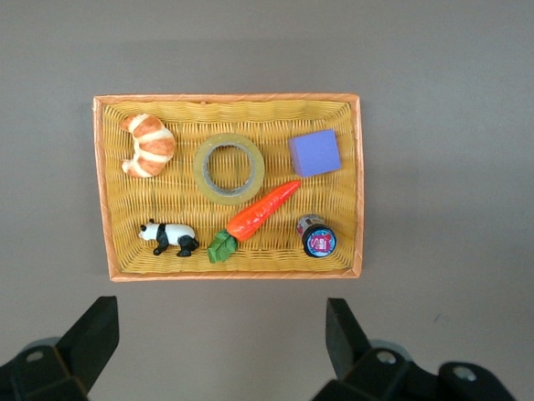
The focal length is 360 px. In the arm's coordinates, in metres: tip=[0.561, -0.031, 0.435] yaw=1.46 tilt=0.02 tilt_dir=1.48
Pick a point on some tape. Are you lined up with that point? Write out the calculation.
Tape: at (232, 197)
Spot straight below the gripper: (234, 203)
Error right in the picture: about -0.002 m
Error up in the picture: about 0.010 m
Picture right, in the arm's axes = (cos(yaw), sin(yaw)) = (cos(1.46), sin(1.46)) = (0.111, 0.994)
Picture up, in the arm's axes = (-sin(yaw), cos(yaw)) = (-0.994, 0.111)
Move = error right * picture right + error up * picture up = -0.002 * (0.111, 0.994) + 0.010 * (-0.994, 0.111) = (-0.010, -0.001) m
New position = tip + move = (0.561, -0.031) + (-0.010, -0.001) = (0.551, -0.032) m
Length of the move = sqrt((-0.010)^2 + (-0.001)^2) = 0.010 m
Lined up (within 0.02 m)? 0.010 < 0.02, so yes
